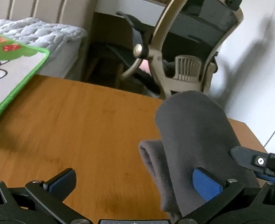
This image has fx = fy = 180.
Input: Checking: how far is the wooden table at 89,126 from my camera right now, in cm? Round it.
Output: 24cm
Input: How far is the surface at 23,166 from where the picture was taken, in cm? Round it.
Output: 16cm
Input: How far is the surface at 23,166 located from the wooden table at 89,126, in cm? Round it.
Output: 11cm
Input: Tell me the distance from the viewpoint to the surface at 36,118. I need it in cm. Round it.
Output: 22cm
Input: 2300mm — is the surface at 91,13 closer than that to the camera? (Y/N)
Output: Y
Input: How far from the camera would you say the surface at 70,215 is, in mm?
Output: 63mm
